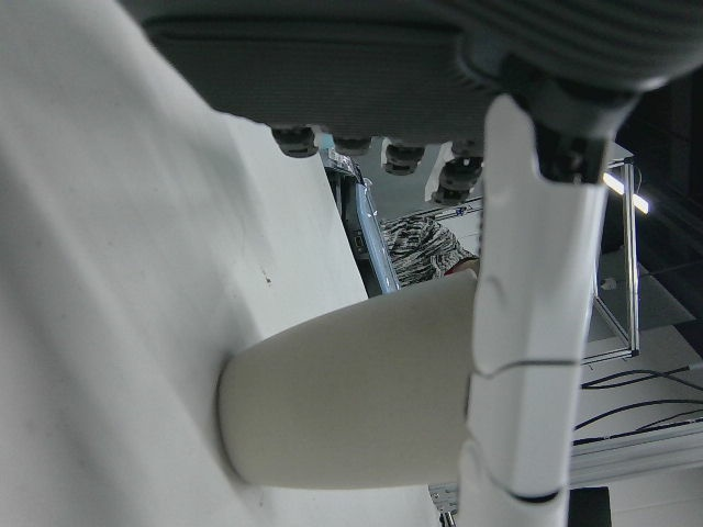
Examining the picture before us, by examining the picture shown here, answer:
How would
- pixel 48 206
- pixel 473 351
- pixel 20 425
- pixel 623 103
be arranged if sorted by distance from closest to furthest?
pixel 623 103
pixel 473 351
pixel 20 425
pixel 48 206

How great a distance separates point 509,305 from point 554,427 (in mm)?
21

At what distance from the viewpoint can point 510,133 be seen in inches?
2.84

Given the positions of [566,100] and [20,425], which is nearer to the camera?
[566,100]

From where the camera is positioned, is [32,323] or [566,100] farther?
[32,323]

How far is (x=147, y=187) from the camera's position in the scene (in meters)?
0.183

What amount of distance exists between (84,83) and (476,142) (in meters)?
0.124

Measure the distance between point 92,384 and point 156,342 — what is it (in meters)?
0.034

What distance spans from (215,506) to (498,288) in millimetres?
144

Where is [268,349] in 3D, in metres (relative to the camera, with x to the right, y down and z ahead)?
(-0.033, 0.034, 0.197)

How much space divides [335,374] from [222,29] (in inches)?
4.98

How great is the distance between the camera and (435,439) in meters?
0.165

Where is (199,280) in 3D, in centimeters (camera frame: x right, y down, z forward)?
(-6.2, 0.8, 20.5)

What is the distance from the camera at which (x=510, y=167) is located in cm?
7.3

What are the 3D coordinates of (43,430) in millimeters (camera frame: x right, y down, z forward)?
(-69, 38, 113)

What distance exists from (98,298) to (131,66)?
10.0 centimetres

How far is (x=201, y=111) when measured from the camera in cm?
25.1

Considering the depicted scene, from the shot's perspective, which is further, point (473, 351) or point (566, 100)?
point (473, 351)

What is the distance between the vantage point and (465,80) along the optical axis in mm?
78

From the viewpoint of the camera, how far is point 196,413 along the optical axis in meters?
0.177

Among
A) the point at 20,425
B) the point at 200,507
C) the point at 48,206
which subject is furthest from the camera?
the point at 200,507

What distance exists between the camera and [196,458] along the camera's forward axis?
170 mm

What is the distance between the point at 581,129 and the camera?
0.066 metres
